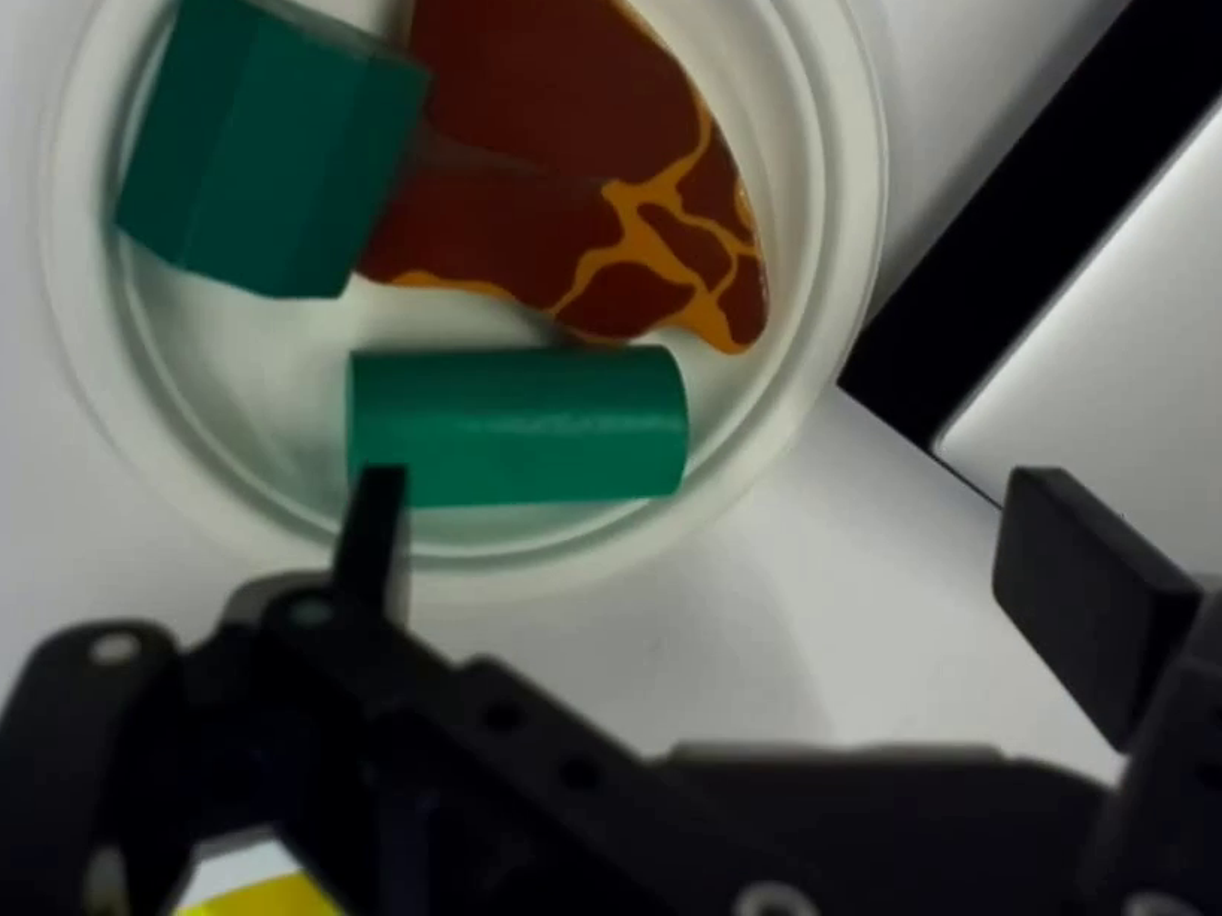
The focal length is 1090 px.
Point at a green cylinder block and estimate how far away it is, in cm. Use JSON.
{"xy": [518, 428], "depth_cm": 20.3}
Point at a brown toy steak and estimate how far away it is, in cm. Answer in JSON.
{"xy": [546, 94], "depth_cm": 19.6}
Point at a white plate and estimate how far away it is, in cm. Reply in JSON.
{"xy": [87, 246], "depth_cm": 18.9}
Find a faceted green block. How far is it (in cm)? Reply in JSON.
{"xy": [272, 140], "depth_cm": 16.7}
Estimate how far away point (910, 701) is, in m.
0.270
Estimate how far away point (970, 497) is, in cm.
25.3
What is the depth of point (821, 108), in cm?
21.2
